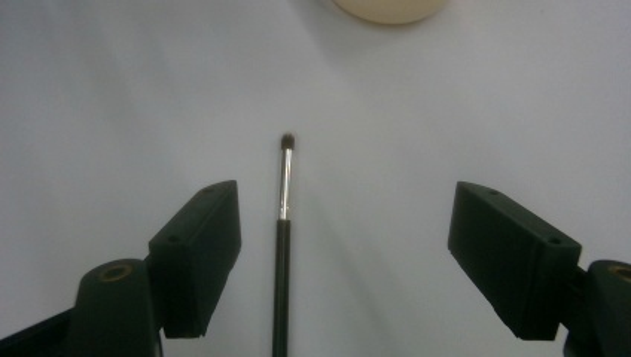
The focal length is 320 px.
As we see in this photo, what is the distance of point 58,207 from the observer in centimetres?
16.5

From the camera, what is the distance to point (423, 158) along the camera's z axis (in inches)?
7.52

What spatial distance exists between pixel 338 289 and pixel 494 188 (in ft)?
0.360

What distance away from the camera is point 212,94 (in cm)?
19.2

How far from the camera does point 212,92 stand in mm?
192

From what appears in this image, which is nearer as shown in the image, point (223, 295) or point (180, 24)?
point (223, 295)

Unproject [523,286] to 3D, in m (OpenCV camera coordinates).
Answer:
(0.047, 0.024, 0.071)

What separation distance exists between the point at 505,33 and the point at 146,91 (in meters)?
0.242

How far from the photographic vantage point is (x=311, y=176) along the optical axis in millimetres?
182

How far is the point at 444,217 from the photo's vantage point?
0.594 ft

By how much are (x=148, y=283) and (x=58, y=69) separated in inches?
7.62

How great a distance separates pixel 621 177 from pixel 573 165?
0.030 metres

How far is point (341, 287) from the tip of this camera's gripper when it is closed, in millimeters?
71

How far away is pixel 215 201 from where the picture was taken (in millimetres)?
85

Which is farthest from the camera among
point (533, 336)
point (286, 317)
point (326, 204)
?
point (326, 204)

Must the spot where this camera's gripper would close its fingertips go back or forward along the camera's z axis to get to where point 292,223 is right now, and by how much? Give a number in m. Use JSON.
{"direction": "forward", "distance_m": 0.060}

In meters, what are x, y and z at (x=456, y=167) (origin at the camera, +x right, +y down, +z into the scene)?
(0.084, -0.007, 0.191)

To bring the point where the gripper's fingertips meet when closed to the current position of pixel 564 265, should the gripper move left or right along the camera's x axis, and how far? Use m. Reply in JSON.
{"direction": "right", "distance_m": 0.043}

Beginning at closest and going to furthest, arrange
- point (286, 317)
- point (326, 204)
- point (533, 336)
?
point (533, 336) < point (286, 317) < point (326, 204)

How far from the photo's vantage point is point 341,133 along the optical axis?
0.191 m

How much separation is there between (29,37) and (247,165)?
0.156m

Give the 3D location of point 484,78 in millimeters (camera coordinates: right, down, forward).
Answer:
(113, -67, 213)

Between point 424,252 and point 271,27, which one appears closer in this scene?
point 424,252

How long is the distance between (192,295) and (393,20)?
0.203m

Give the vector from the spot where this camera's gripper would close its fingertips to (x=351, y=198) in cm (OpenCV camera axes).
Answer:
(1.2, 0.2, 6.8)

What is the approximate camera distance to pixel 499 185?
19.0 cm

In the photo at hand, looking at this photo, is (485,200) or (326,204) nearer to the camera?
(485,200)
